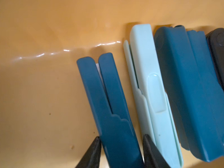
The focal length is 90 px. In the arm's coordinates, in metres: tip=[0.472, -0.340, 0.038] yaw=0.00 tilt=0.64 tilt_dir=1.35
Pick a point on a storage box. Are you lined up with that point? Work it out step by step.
Storage box: at (31, 101)
Where the gripper would land, going straight down: (120, 140)
Gap right in the image: about -0.089 m
Gap up in the image: about 0.037 m
Image right, in the arm's axes = (cos(yaw), sin(yaw)) = (cos(0.00), sin(0.00)) = (1.000, 0.000)
Image up, in the arm's axes = (-sin(yaw), cos(yaw)) = (0.000, 1.000)
Move = gap right * image right + gap up * image up = -0.089 * (1.000, 0.000) + 0.037 * (0.000, 1.000) = (-0.089, 0.037) m
Goal = tip + move = (0.472, -0.340) + (-0.089, 0.037) = (0.383, -0.303) m
Length of the move = sqrt((-0.089)^2 + 0.037^2) = 0.096 m
Lined up (within 0.02 m)? 0.096 >= 0.02, so no
